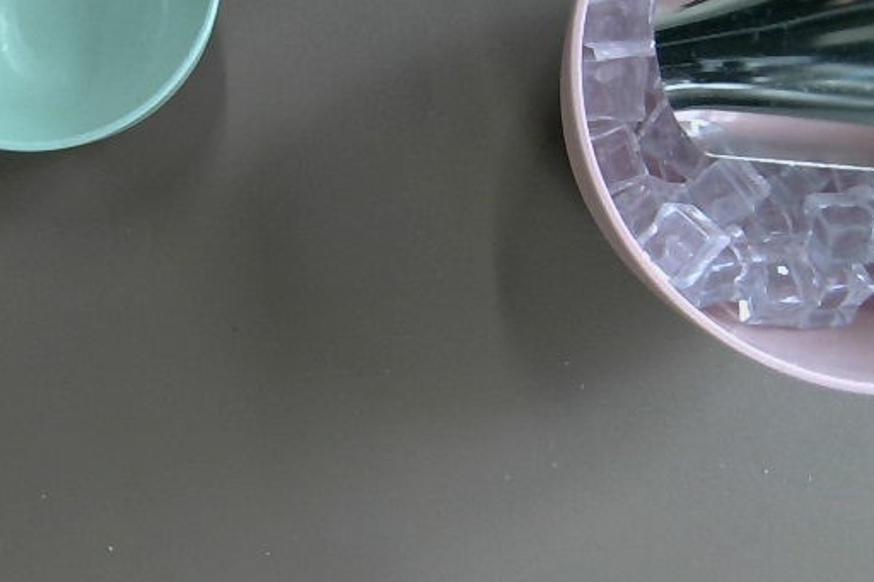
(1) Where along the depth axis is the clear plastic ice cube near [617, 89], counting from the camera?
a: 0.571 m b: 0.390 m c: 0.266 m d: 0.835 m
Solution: c: 0.266 m
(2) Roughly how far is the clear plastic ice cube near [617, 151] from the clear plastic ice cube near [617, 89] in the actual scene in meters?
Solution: 0.022 m
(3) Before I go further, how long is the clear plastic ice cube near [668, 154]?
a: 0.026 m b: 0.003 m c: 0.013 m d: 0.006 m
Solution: a: 0.026 m
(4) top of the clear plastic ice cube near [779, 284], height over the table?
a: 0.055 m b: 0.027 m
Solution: a: 0.055 m
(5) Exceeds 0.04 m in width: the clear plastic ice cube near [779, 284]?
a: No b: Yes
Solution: a: No
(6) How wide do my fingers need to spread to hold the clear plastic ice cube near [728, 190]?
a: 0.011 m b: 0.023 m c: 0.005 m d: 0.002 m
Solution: b: 0.023 m
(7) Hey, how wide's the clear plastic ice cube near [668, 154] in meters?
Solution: 0.015 m
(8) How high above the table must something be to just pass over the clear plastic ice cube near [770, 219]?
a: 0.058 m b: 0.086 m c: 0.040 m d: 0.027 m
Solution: a: 0.058 m
